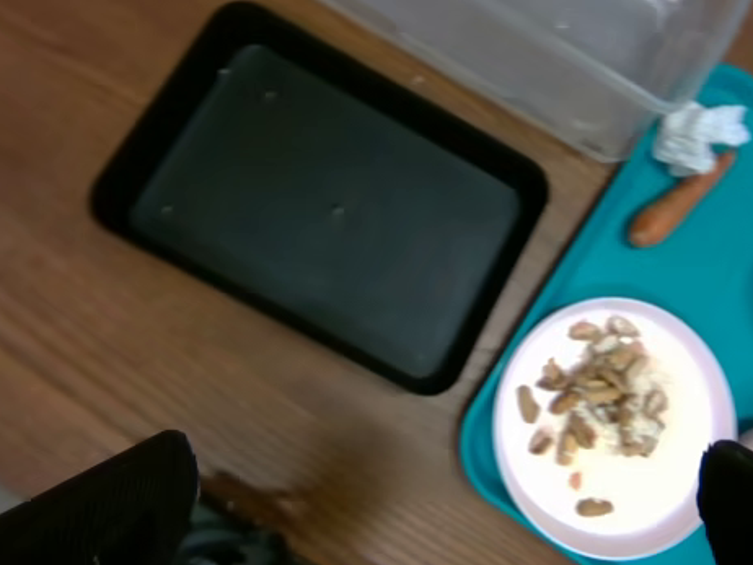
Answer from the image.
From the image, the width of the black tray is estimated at 7 inches.
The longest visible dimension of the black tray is 11 inches.
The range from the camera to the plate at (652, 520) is 15 inches.
